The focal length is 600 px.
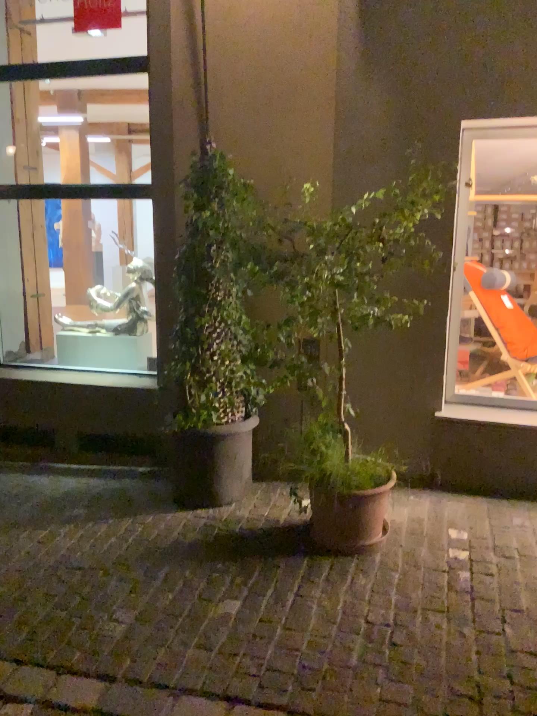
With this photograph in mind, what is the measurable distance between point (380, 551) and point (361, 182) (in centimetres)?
214

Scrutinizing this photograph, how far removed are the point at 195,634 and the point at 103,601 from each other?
51cm

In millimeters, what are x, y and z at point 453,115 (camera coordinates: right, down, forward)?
(1085, -1375, 3480)

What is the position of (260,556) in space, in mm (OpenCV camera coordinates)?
(-37, 1050, 3029)

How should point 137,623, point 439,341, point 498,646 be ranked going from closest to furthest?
point 498,646
point 137,623
point 439,341

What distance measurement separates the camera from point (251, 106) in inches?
149

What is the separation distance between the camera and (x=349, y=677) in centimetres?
218

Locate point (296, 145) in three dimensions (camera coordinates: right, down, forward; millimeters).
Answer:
(184, -1291, 3756)

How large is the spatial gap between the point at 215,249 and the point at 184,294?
336 mm

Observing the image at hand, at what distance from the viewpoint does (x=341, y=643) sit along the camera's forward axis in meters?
2.37

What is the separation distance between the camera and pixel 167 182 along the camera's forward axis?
13.2 ft

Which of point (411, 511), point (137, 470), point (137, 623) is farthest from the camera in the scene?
point (137, 470)

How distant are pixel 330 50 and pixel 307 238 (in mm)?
1704

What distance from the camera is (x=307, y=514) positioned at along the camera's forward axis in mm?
3072

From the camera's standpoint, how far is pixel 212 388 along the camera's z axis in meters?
3.48

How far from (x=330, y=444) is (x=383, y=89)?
2144 millimetres

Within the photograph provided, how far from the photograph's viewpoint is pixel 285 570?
9.54 ft

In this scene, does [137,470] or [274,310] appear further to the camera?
[137,470]

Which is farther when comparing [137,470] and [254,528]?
[137,470]

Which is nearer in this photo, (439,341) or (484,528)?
(484,528)

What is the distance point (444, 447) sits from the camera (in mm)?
3766

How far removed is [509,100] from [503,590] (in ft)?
8.62

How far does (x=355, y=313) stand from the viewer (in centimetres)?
249
